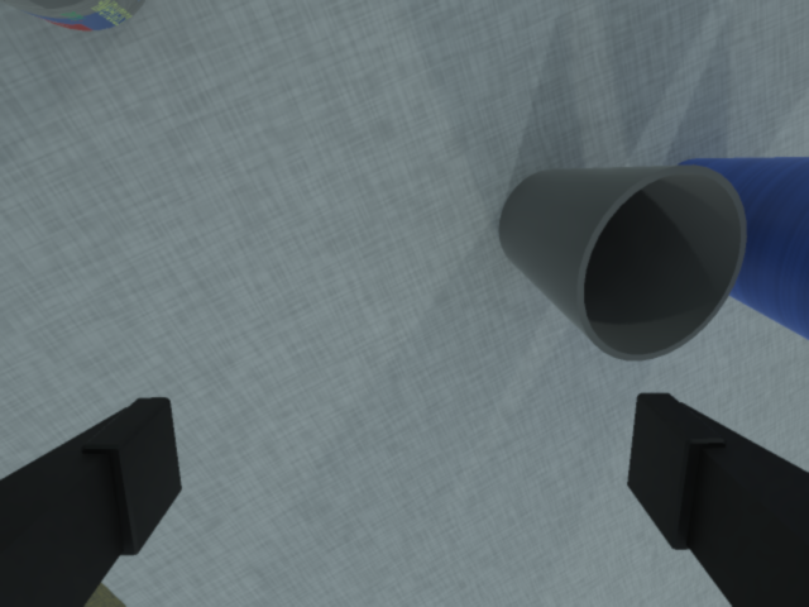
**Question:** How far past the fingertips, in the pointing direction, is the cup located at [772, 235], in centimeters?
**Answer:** Roughly 12.4 cm

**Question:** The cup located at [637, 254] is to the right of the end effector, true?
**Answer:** Yep

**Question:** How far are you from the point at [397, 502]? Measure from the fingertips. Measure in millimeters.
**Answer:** Roughly 233 mm

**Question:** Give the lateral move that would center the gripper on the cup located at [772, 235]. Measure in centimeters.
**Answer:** 15.4 cm right

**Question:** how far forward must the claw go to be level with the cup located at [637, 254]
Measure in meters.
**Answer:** Roughly 0.160 m

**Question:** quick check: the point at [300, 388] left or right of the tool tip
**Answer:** Left

